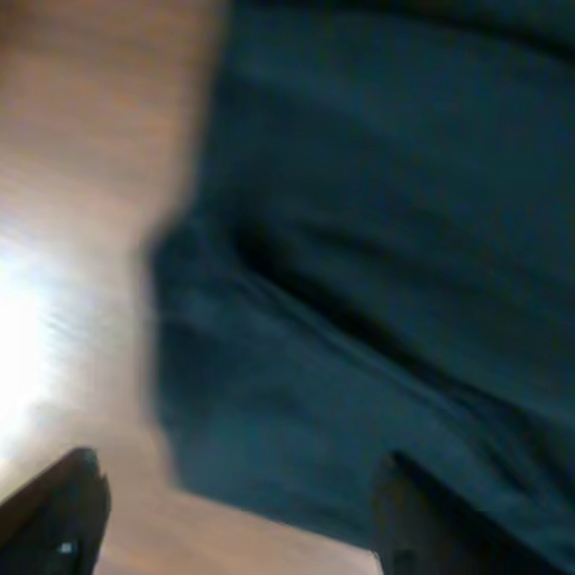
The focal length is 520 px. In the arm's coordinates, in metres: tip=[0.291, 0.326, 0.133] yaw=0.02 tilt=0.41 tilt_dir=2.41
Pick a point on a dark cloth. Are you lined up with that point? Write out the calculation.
Dark cloth: at (452, 261)
Spot straight below the gripper: (335, 319)
Offset right in the picture ≈ 0.046 m
Offset up in the picture ≈ 0.028 m
Picture right, in the arm's axes = (cos(yaw), sin(yaw)) = (cos(0.02), sin(0.02)) = (1.000, 0.020)
Picture up, in the arm's axes = (-sin(yaw), cos(yaw)) = (-0.020, 1.000)
Move = offset right × picture right + offset up × picture up = 0.046 × (1.000, 0.020) + 0.028 × (-0.020, 1.000) = (0.045, 0.029) m
Target = tip + move = (0.291, 0.326) + (0.045, 0.029) = (0.336, 0.355) m
Distance to move = √(0.045² + 0.029²) = 0.054 m
Lined up (within 0.02 m)? 0.054 ≥ 0.02, so no
